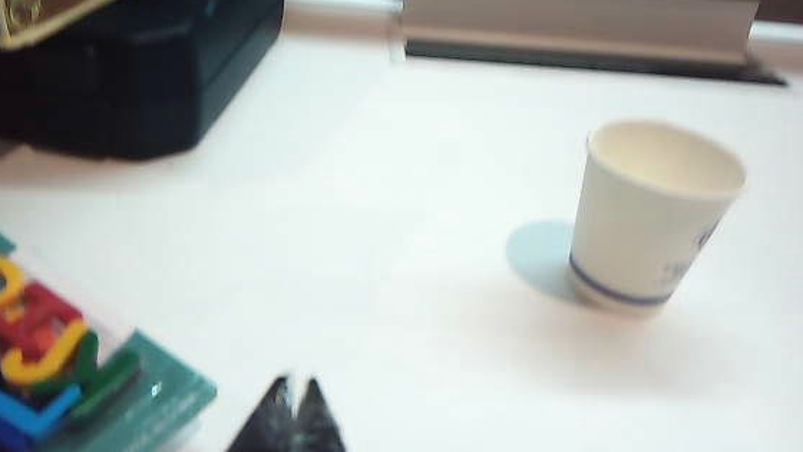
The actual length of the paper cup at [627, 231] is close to 9.8 centimetres.
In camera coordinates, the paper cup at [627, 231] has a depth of 30.8 centimetres.
